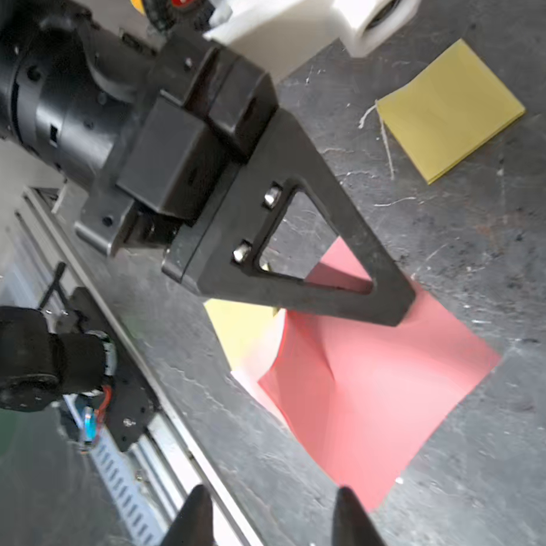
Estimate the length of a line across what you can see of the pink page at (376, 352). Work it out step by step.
Real size ≈ 7.4 cm
Edge pixels: (301, 442), (427, 292)
Size in the image = √((427 − 301)² + (442 − 292)²) = 196 px
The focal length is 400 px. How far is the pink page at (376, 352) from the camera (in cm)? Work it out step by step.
Distance from the camera = focal length × real size / size in the image = 400 × 7.4 / 196 = 15.1 cm
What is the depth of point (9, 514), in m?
0.528
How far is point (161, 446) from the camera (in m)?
0.414
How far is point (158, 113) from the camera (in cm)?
10.7
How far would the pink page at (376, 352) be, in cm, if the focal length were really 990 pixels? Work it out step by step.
Distance from the camera = focal length × real size / size in the image = 990 × 7.4 / 196 = 37.4 cm
